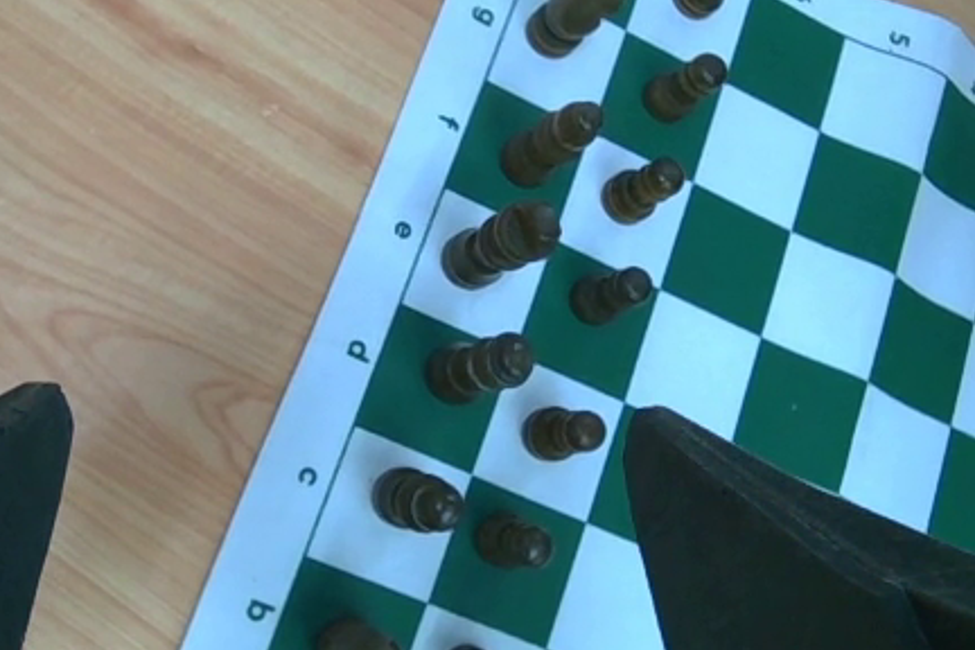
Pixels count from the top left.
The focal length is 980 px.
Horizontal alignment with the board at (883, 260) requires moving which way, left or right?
right

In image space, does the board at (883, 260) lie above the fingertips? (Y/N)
Y

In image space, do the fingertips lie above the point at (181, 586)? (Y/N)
Y

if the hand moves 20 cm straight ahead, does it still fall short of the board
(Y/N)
N

